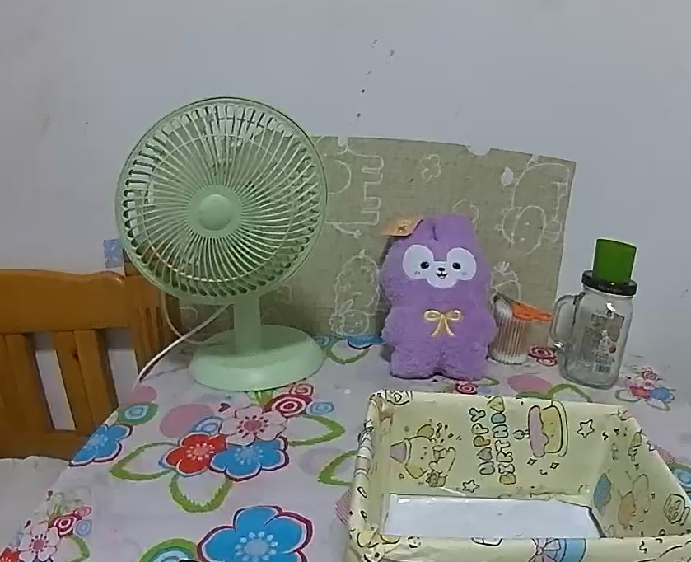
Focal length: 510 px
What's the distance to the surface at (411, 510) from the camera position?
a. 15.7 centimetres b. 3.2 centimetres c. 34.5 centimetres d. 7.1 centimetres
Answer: c.
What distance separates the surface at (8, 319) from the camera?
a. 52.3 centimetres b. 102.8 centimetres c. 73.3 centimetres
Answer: c.
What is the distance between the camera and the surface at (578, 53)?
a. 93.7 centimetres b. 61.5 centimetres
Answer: b.
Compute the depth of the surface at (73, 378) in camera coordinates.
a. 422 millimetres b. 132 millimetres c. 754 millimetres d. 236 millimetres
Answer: c.
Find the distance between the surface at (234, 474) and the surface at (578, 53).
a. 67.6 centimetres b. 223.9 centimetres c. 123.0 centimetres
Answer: a.
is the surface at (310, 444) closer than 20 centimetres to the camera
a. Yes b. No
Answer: b.
